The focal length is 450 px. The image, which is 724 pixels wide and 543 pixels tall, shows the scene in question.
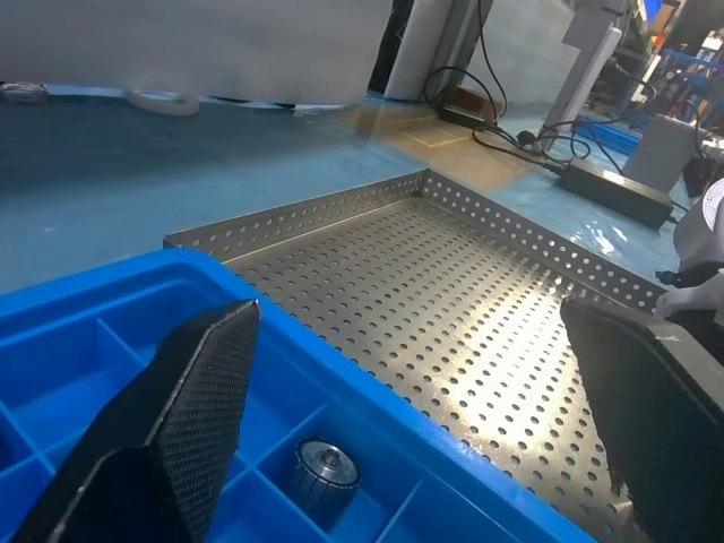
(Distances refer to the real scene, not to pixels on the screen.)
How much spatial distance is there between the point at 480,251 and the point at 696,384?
1.500 feet

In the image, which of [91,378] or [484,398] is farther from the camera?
[484,398]

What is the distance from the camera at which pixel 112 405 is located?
0.068m

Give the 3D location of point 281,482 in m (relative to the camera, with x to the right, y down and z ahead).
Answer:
(-0.035, 0.095, 0.198)

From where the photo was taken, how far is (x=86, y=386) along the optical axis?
21.9 centimetres

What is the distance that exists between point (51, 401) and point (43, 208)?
0.194 meters

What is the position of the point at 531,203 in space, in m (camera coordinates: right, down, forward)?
(0.282, -0.112, 0.728)

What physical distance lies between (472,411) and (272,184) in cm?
32.3

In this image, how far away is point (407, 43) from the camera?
1001 mm

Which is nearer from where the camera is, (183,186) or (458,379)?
(458,379)

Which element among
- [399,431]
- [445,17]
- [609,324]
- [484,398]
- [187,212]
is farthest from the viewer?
[445,17]

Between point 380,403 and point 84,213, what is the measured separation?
0.286 metres

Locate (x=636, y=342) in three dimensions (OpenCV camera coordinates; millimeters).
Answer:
(49, 13, 77)

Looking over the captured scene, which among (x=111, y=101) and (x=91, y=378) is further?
(x=111, y=101)

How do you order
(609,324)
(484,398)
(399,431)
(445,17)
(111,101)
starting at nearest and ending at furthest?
(609,324)
(399,431)
(484,398)
(111,101)
(445,17)

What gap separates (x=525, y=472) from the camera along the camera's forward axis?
0.862 ft

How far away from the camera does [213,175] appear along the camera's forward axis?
18.39 inches

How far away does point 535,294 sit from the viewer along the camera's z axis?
18.16 inches

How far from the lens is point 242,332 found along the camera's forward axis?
0.314 feet

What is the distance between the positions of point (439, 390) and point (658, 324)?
234 mm

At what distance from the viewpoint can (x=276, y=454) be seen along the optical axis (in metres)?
0.194

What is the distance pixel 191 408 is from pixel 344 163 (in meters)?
0.578

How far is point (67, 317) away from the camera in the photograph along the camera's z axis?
0.683 feet
